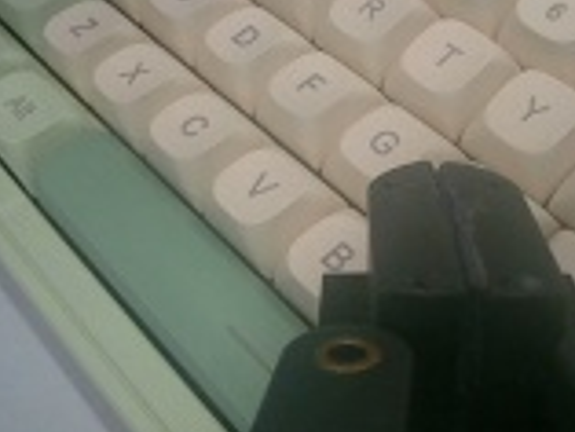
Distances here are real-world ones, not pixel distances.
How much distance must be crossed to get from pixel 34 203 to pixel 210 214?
1.44 inches

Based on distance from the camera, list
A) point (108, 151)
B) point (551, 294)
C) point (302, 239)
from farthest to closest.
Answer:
1. point (108, 151)
2. point (302, 239)
3. point (551, 294)

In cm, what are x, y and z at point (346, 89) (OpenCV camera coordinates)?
(1.0, -2.1, 13.5)

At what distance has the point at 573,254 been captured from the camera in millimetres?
108

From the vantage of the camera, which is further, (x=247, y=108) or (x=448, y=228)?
(x=247, y=108)

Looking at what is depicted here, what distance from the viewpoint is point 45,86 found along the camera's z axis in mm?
155

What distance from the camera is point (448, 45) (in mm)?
133

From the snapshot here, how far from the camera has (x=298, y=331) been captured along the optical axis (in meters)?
0.115

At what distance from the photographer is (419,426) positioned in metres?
0.079

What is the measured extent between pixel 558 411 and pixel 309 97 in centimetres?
7.9

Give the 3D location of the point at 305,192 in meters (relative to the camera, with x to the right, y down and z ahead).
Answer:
(0.003, -0.004, 0.126)

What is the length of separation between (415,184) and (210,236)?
4.1cm

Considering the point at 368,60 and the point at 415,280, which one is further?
the point at 368,60

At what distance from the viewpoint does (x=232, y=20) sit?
150 mm

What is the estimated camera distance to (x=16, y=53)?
16.4 cm

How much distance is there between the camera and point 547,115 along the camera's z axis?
120 millimetres

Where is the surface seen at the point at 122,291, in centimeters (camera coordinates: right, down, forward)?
(-2.6, 1.2, 13.1)

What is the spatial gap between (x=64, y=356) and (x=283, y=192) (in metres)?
0.058

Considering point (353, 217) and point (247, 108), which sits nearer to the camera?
point (353, 217)

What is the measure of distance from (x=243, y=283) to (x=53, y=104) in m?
0.056

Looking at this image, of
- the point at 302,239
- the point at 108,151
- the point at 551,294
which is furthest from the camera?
the point at 108,151

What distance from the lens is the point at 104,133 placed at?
0.148 metres

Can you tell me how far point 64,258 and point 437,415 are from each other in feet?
0.265
